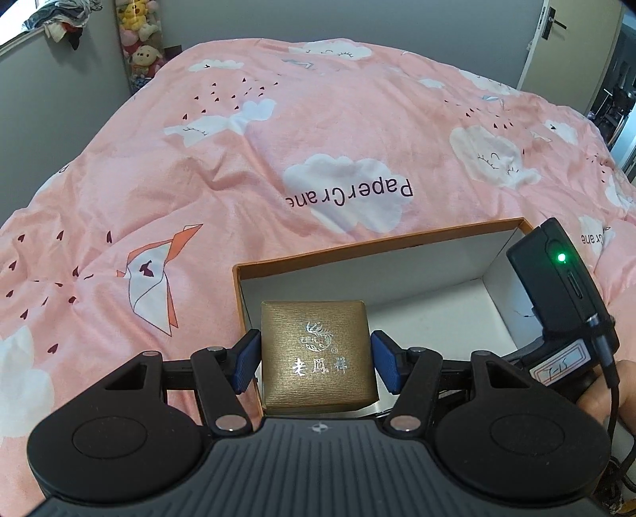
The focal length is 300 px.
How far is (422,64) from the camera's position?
748 mm

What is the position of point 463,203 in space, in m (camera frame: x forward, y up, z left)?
(0.372, 0.086, -0.202)

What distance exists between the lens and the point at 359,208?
37.8 cm

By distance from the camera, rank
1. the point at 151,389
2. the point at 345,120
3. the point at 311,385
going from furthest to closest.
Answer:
1. the point at 345,120
2. the point at 311,385
3. the point at 151,389

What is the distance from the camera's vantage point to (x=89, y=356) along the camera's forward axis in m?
0.18

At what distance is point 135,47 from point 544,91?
2.67 meters

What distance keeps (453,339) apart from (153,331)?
30.8cm

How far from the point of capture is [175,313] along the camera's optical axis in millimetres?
241

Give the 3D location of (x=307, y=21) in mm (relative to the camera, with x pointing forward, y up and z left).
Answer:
(1281, 1404, 62)

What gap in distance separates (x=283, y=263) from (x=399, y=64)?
85.9cm

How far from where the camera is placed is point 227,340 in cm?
25.1

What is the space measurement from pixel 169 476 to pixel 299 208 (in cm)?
35.7

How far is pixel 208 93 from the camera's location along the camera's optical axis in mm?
561

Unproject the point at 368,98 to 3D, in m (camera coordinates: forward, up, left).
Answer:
(0.412, 0.264, -0.080)

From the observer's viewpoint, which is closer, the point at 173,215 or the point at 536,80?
the point at 173,215

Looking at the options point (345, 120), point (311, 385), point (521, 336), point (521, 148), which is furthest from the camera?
point (521, 148)

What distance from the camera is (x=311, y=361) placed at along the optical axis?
126mm

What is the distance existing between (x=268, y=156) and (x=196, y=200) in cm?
11.7

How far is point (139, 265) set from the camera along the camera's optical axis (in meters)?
0.27

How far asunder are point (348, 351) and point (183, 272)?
20.7cm

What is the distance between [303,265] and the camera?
0.22m

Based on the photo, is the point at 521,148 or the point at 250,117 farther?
the point at 521,148

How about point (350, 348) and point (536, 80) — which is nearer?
point (350, 348)
